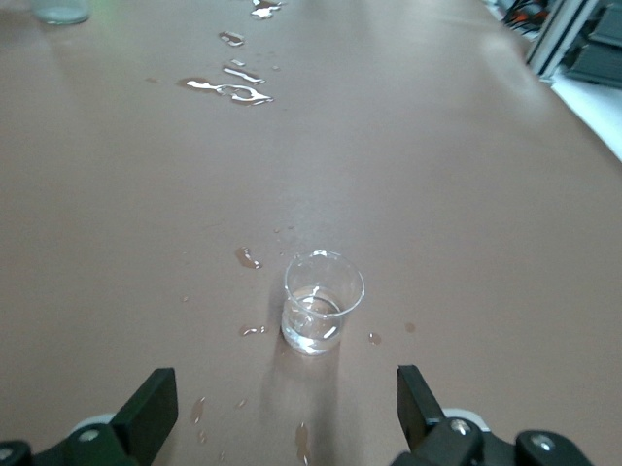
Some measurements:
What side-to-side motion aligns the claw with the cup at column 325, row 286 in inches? right 0.9
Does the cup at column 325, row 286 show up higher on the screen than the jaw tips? yes
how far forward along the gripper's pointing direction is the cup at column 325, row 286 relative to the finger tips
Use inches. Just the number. 5.5
